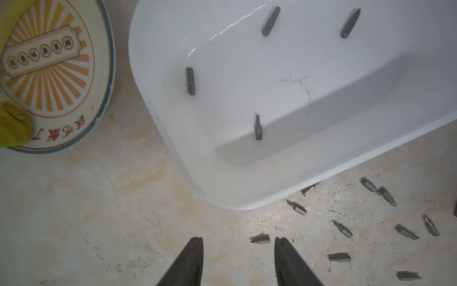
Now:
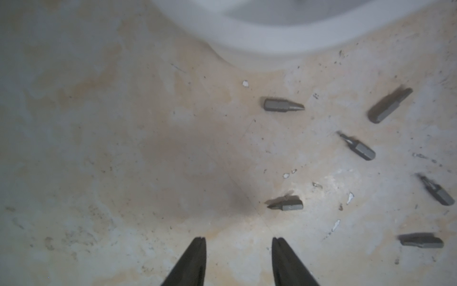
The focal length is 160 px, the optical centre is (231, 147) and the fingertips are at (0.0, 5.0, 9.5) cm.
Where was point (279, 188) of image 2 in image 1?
[256, 230]
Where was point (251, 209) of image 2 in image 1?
[241, 242]
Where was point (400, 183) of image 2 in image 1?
[324, 225]
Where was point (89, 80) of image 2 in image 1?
[148, 176]
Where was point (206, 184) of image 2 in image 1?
[214, 229]
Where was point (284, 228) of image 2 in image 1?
[261, 253]
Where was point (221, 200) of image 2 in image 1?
[224, 238]
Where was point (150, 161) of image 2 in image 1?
[182, 218]
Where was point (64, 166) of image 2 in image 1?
[131, 222]
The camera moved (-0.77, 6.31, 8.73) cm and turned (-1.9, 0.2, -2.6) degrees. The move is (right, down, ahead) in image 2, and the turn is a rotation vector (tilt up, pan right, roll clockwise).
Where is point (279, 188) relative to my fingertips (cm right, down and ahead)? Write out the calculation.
Same point in image 1: (256, 230)
Lens distortion: small, but non-square pixels can throw off triangulation
Depth: about 11.3 cm
Right of the camera: about 3.3 cm
Down from the camera: about 2.7 cm
Offset = (right, down, depth) - fingertips = (3.3, 2.7, 11.3) - (0.0, 5.0, 9.5) = (3.3, -2.3, 1.8) cm
Between the fingers? no
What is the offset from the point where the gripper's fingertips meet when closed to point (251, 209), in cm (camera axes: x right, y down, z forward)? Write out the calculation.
Same point in image 1: (241, 242)
Lens distortion: small, but non-square pixels can throw off triangulation
Depth: about 11.7 cm
Right of the camera: about 1.4 cm
Down from the camera: about 4.2 cm
Offset = (right, down, depth) - fingertips = (1.4, 4.2, 11.7) - (0.0, 5.0, 9.5) = (1.4, -0.8, 2.2) cm
Between the fingers? no
